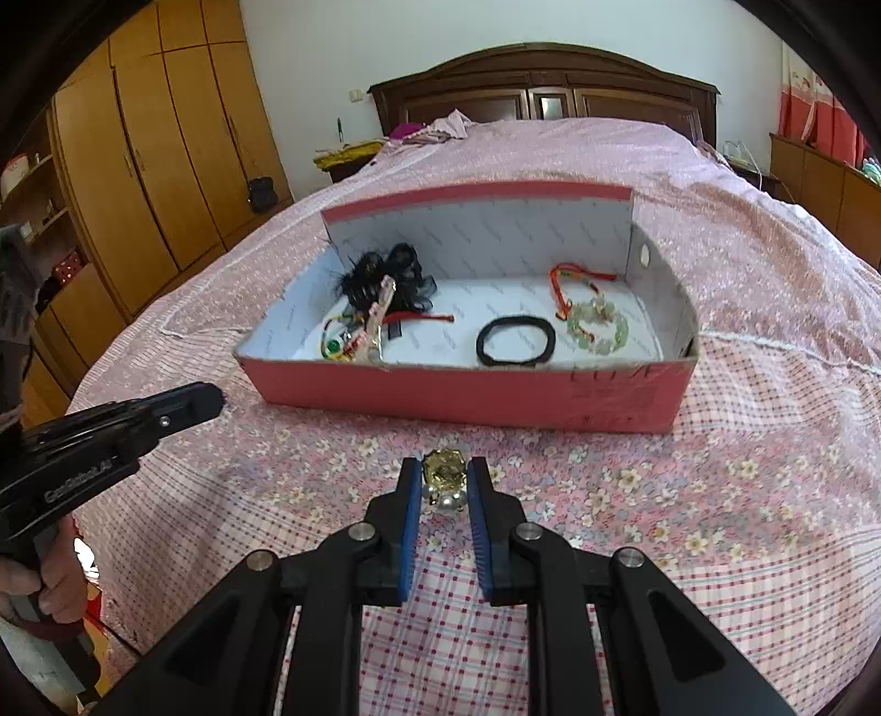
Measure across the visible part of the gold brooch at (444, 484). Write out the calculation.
Actual size ≈ 2.4 cm
Endpoints: (443, 449), (446, 513)
Apparent size = √((446 - 443)² + (513 - 449)²) = 64 px
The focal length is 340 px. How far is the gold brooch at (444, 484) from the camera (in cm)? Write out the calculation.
Depth = focal length × actual size / apparent size = 340 × 2.4 / 64 = 12.8 cm
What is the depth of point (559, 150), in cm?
83.3
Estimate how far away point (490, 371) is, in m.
0.143
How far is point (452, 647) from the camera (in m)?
0.100
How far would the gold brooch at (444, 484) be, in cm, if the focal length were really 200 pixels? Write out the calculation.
Depth = focal length × actual size / apparent size = 200 × 2.4 / 64 = 7.5 cm
